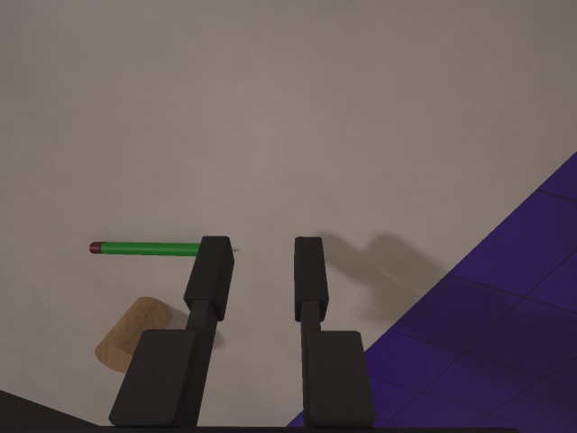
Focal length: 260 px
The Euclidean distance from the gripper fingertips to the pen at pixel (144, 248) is 0.095 m.
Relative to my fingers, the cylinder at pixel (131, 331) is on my left.
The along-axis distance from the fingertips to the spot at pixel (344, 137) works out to 0.040 m.
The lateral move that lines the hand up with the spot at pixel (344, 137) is 0.036 m right.
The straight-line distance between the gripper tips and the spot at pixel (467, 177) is 0.098 m.
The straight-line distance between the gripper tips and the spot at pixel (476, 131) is 0.102 m.
